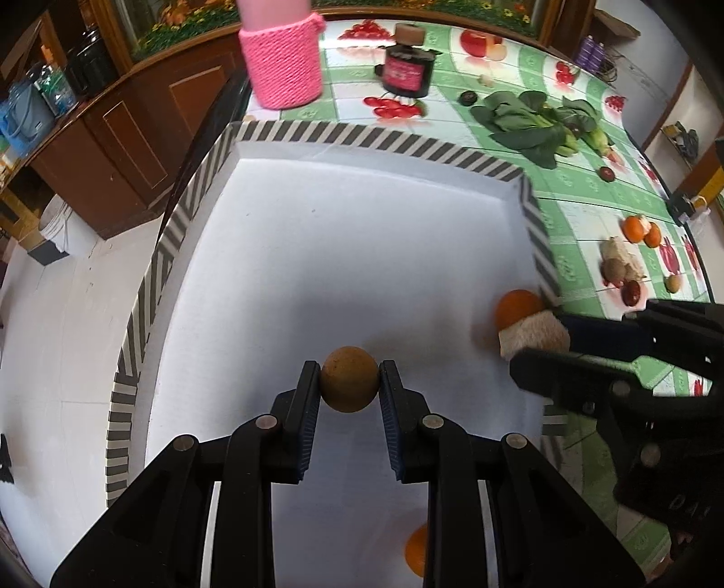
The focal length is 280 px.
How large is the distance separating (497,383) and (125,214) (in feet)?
5.113

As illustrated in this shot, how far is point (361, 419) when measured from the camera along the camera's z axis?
0.435ft

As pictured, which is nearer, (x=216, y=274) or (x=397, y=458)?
(x=397, y=458)

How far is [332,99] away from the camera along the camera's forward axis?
0.252 metres

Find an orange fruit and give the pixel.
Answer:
(417, 554)

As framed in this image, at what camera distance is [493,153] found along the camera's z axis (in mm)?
218

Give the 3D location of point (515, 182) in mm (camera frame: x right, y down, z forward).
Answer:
(127, -87, 173)

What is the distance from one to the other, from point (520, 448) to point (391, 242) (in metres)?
0.137

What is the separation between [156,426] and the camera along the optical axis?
4.68 inches

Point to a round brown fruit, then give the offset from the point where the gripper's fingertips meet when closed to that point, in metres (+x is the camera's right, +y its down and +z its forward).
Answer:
(350,379), offset (0.001, -0.002, -0.023)

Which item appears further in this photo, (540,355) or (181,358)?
(181,358)

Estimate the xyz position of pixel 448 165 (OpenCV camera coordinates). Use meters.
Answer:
(0.072, -0.095, 0.176)

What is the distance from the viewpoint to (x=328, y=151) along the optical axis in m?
0.182

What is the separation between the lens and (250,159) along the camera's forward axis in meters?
0.192

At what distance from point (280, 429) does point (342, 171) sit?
0.580 ft

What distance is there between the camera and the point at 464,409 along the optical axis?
136mm

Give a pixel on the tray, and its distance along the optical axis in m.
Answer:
(317, 136), 0.172 m

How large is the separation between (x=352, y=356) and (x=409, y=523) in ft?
0.337

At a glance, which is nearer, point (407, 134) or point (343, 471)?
point (343, 471)

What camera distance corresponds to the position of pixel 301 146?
0.591 ft
